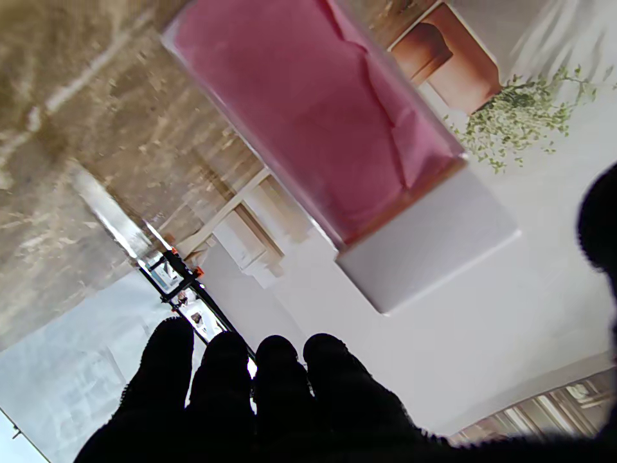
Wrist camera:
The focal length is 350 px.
1. Between the point at column 532, row 148 and the point at column 384, row 335, how much farther out is the latter (millimetres)? Roughly is fine.
179
2. Between the point at column 537, row 101 and the point at column 463, row 347, how much farther out is the latter (millimetres)? Roughly is fine.
163
3. Between the point at column 592, row 305 and the point at column 463, row 393, how much farther out is the latter (millimetres)? Roughly is fine.
116
4. Where along the depth axis is the point at column 516, row 304, counting from the camera (millimetres)? Roughly is fine.
648
5. Estimate, in the real 3D scene, the distance from the point at column 537, row 101 to the point at column 516, row 304. [millimetres] Roughly is fine.
349
